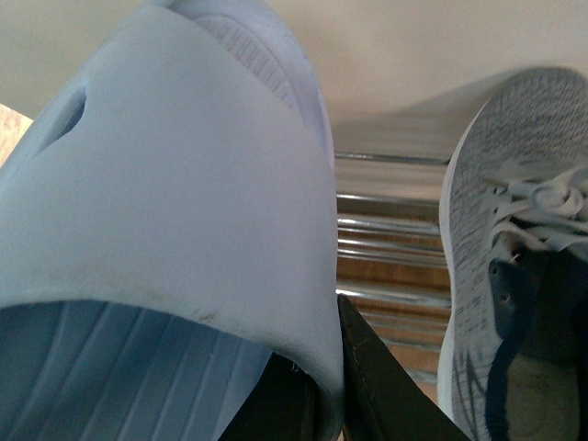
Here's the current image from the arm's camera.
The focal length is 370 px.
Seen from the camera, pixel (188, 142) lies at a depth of 7 cm.
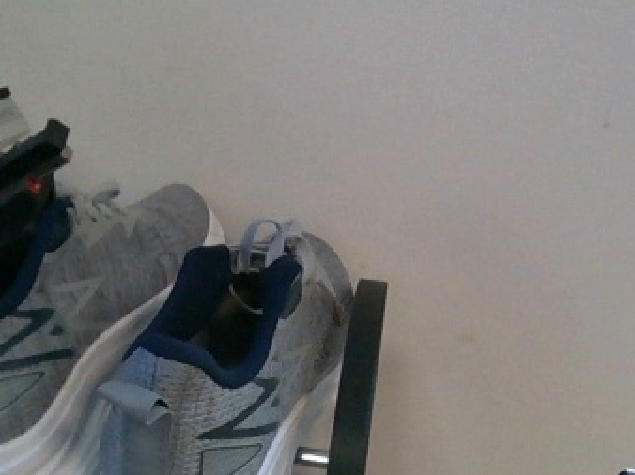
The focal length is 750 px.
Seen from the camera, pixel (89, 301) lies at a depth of 32 cm.
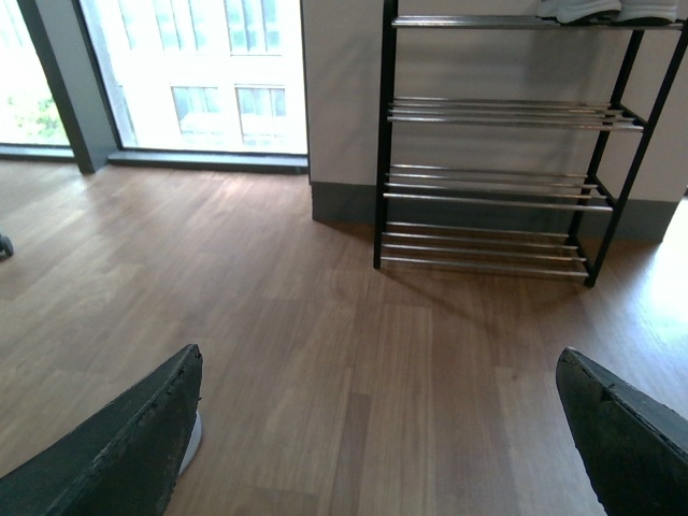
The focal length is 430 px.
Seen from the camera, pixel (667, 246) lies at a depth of 116 cm.
